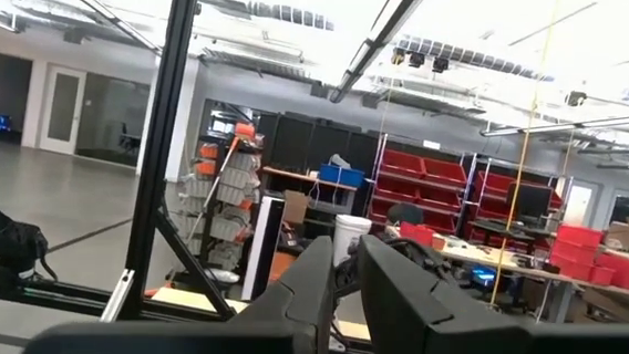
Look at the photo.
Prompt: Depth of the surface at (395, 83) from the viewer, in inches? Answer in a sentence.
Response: The depth of the surface at (395, 83) is 178.6 inches.

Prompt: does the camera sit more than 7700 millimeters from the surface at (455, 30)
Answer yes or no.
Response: no

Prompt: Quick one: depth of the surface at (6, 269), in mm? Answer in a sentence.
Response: The surface at (6, 269) sits 651 millimeters from the camera.

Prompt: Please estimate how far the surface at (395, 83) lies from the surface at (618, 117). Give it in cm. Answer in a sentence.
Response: distance from the surface at (395, 83) to the surface at (618, 117) is roughly 256.4 centimeters

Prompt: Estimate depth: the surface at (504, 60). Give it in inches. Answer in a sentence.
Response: The depth of the surface at (504, 60) is 141.3 inches.

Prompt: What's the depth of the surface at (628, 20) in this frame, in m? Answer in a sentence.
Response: The surface at (628, 20) lies at roughly 2.859 meters from the camera.

